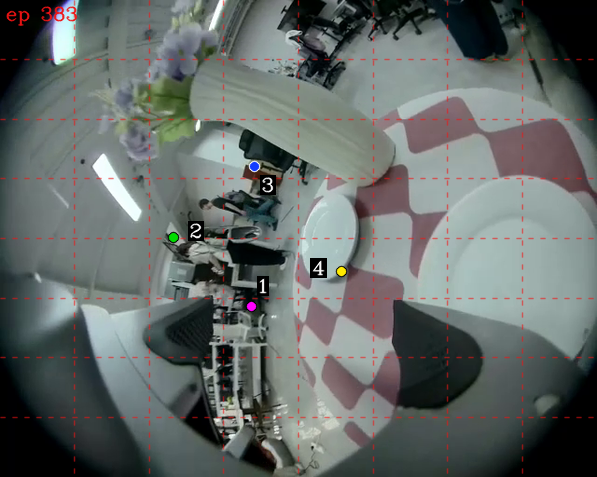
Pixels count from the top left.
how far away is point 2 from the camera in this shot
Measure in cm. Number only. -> 366.0
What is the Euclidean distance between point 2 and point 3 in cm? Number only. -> 341.8
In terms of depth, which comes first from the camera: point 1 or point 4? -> point 4
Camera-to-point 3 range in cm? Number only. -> 318.7
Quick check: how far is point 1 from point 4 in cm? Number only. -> 331.3
